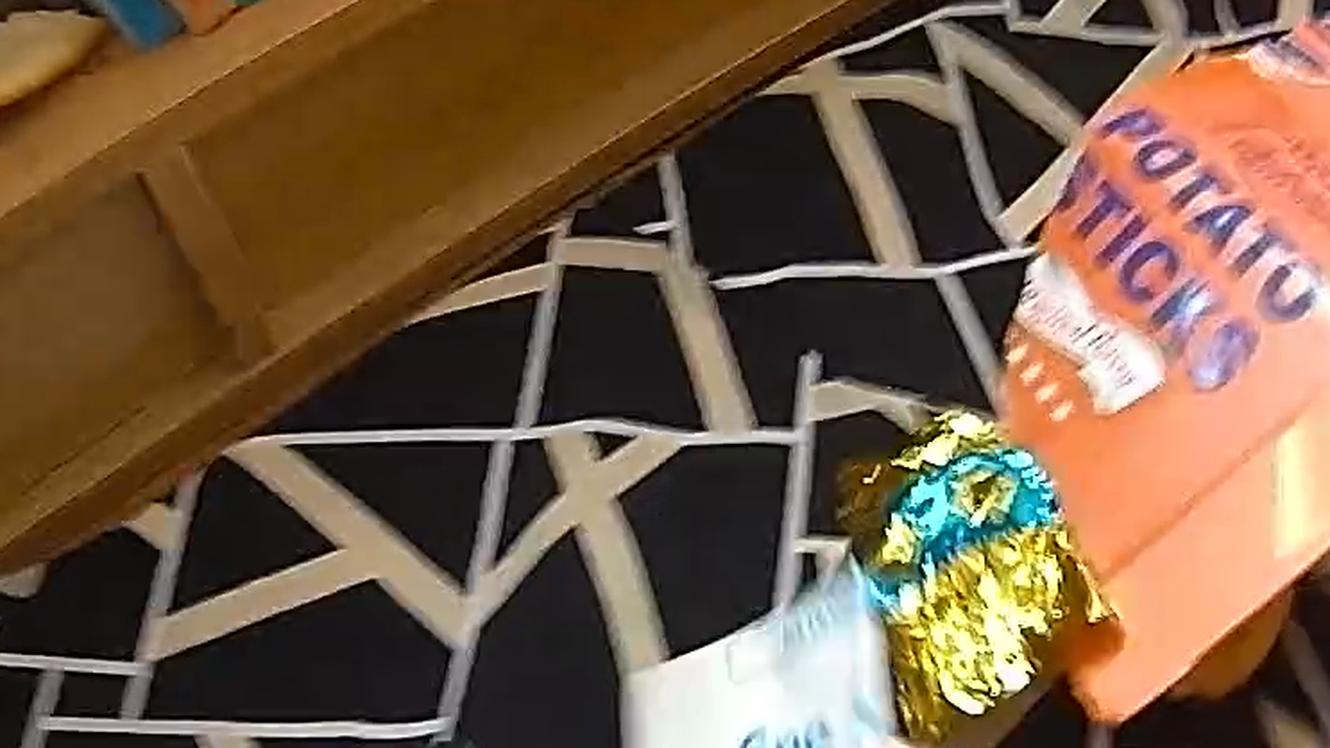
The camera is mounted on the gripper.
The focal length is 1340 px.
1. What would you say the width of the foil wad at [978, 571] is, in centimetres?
3.9 cm
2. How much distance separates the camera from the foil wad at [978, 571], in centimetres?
23.6 cm
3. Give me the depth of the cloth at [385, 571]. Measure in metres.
0.297 m
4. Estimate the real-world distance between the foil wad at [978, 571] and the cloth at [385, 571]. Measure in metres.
0.131 m
